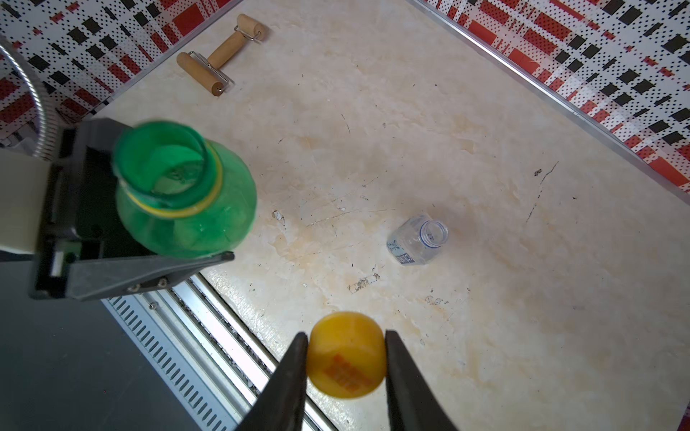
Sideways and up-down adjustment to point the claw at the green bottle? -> left by 7.2 cm, up by 4.7 cm
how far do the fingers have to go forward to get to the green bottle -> 3.5 cm
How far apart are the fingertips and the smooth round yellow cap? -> 1.6 cm
